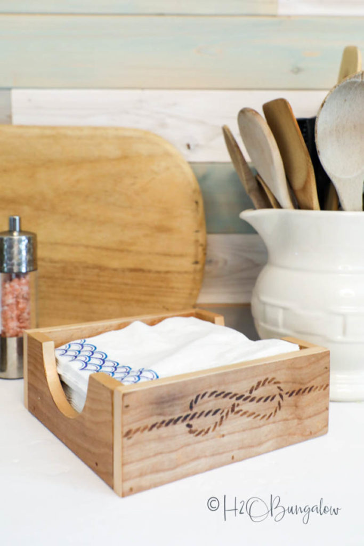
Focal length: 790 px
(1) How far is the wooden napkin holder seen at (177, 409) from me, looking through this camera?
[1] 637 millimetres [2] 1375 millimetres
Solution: 1
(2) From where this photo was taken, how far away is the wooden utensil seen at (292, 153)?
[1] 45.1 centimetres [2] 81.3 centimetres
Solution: 2
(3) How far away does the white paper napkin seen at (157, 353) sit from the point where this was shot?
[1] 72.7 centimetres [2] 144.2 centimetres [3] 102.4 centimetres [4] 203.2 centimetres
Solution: 1
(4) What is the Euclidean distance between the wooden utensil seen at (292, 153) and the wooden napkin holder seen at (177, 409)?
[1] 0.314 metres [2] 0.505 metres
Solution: 1
